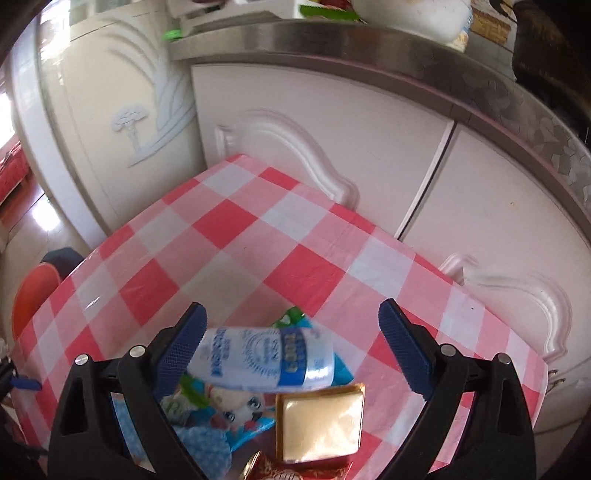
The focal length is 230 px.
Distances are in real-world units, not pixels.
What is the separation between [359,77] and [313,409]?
0.259 meters

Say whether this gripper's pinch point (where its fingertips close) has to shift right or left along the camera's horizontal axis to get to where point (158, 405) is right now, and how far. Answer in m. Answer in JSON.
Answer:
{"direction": "left", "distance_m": 0.040}

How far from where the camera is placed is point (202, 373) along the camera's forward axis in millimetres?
107

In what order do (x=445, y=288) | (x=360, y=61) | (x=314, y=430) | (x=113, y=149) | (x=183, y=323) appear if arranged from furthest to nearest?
(x=113, y=149), (x=445, y=288), (x=360, y=61), (x=314, y=430), (x=183, y=323)

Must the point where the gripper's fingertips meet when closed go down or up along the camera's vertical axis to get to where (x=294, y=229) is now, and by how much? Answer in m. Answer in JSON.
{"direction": "up", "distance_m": 0.049}

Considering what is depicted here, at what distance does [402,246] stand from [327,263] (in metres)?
0.091

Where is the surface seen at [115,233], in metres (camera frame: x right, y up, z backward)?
(-0.231, 0.009, -0.230)

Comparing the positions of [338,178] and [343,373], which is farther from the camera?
[338,178]

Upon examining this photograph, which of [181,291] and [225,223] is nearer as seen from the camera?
[181,291]

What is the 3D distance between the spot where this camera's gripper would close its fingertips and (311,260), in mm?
92

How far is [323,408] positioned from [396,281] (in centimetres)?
13.9

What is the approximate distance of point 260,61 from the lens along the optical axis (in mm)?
204

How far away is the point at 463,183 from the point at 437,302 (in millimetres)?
119

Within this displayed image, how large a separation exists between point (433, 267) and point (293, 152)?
21.8cm

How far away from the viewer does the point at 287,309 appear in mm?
186

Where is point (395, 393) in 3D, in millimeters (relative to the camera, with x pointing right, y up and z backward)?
(84, -124, -139)

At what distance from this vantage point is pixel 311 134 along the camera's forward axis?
23.8 centimetres

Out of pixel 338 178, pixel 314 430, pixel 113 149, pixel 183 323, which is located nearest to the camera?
pixel 183 323

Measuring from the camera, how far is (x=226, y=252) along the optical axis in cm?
22.0

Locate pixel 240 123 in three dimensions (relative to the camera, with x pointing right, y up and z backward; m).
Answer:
(-0.078, 0.176, -0.302)

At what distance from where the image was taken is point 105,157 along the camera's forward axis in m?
0.319

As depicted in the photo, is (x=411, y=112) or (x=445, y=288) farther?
(x=445, y=288)

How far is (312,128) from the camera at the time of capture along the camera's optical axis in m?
0.231

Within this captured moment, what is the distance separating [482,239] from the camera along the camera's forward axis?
0.538 ft

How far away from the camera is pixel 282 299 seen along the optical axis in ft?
0.630

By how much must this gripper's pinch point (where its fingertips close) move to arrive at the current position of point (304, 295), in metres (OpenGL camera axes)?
(0.010, -0.012, -0.065)

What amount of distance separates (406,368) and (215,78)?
0.397 metres
